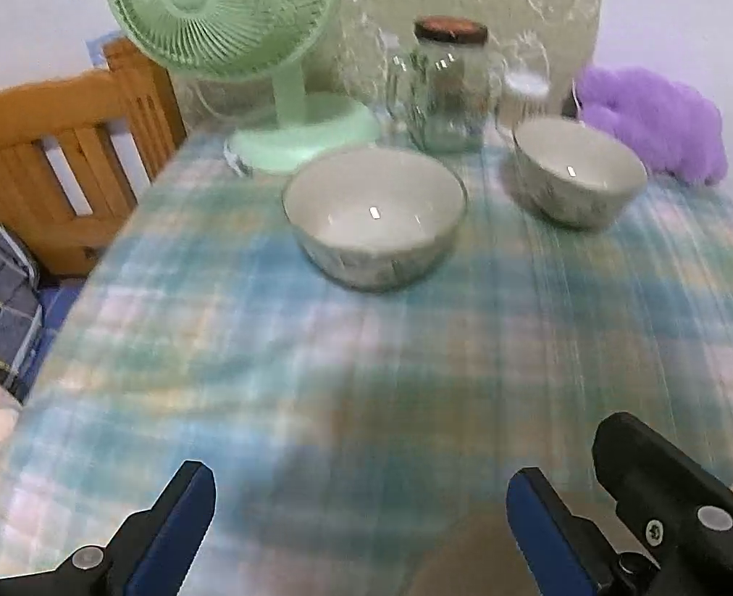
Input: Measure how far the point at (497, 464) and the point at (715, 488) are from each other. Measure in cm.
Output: about 19.2 centimetres
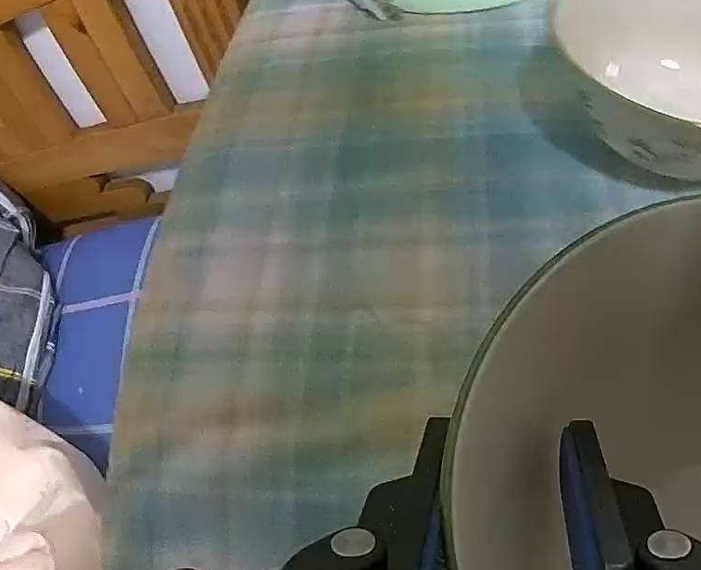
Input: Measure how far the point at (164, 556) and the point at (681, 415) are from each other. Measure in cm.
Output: about 19.4 centimetres
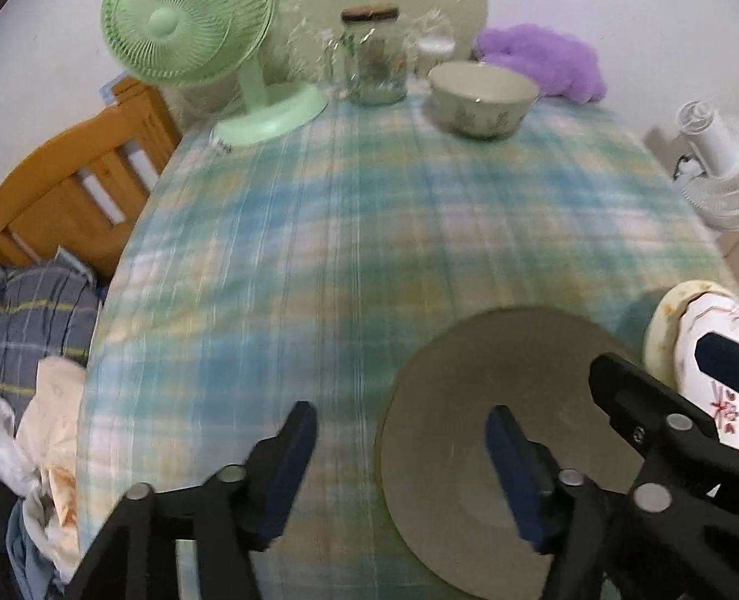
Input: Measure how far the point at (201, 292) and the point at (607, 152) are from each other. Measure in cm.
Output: about 49.3 centimetres
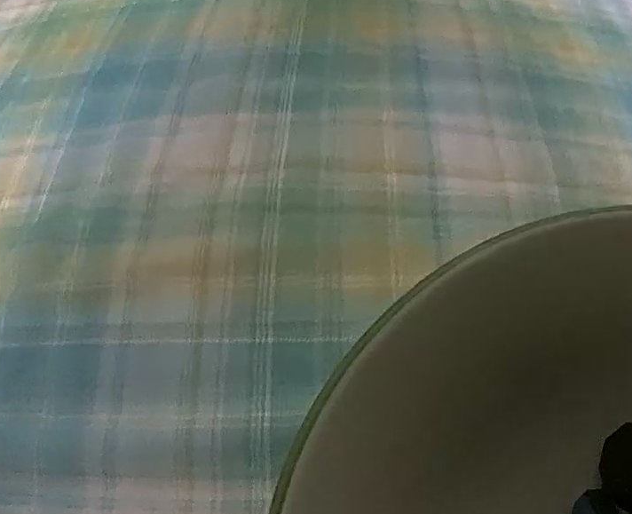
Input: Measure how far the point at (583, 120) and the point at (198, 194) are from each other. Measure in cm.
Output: about 20.8 centimetres
